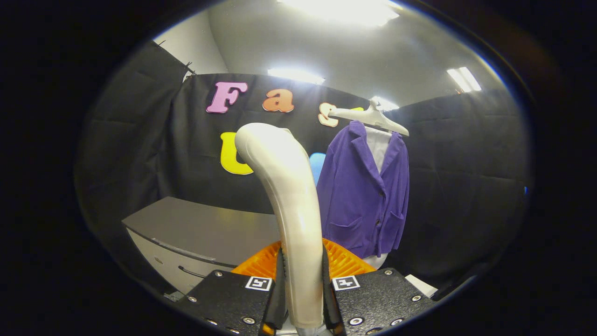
How much distance lies between the cream-white garment steamer at <287, 196> and the purple jacket at <366, 196>, point to point?
A) 42.3 centimetres
B) 24.4 centimetres
C) 73.3 centimetres
B
please estimate depth for the surface at <255, 203>
A) 392.9 centimetres
B) 38.4 centimetres
C) 83.3 centimetres
D) 180.9 centimetres
C
Who is nearer to the camera, the cream-white garment steamer at <287, 196> or the white shirt at <378, 147>?
A) the white shirt
B) the cream-white garment steamer
B
Which one is more in the foreground, the purple jacket at <366, 196> or the orange ribbed basket at <344, 261>?
A) the orange ribbed basket
B) the purple jacket
A
What is the distance between the camera and the surface at <263, 116>?
A) 147.2 centimetres
B) 258.2 centimetres
C) 84.0 centimetres
D) 47.9 centimetres
C
